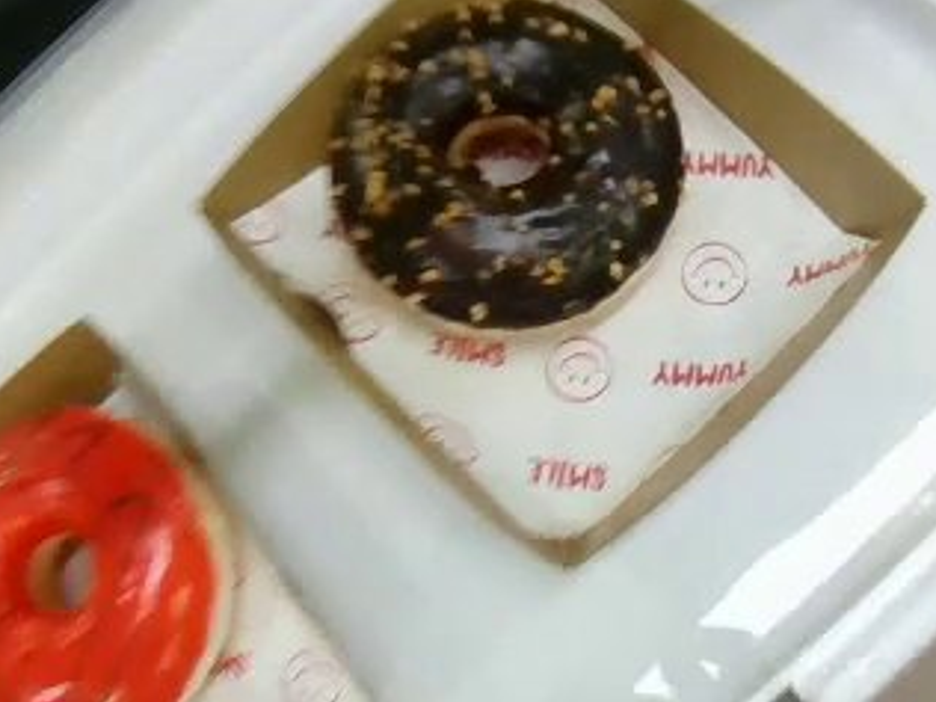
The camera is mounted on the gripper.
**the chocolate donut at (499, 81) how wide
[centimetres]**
8.9 centimetres

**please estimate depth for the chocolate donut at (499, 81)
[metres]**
0.260 metres

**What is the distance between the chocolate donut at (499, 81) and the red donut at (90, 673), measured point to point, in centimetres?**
18.7 centimetres

